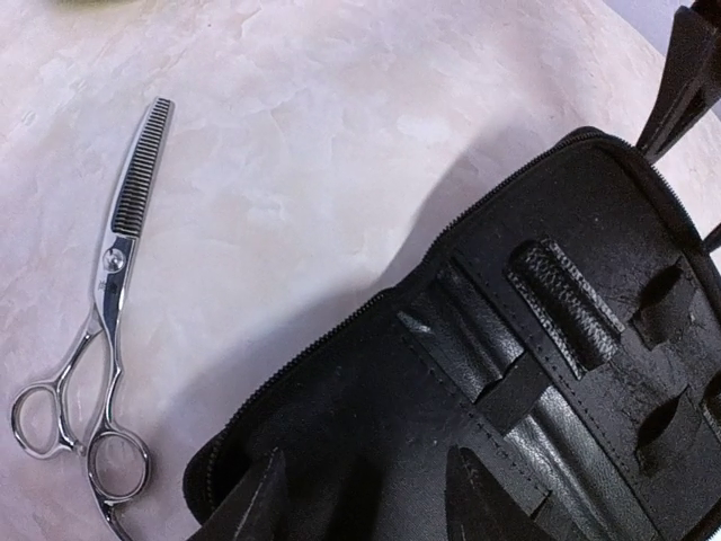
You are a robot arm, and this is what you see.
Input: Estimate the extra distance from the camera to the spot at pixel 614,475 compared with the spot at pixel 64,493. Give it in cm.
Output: 3.6 centimetres.
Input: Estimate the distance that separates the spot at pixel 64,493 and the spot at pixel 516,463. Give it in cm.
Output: 15.9 centimetres.
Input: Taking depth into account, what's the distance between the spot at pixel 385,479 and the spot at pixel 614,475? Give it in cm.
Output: 10.4 centimetres.
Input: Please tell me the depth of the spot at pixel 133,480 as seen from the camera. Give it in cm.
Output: 10.3 centimetres.
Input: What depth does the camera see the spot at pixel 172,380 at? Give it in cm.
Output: 11.6 centimetres.
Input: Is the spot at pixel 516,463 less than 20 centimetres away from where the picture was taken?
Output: Yes.
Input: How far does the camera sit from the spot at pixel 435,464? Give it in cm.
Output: 11.7 centimetres.
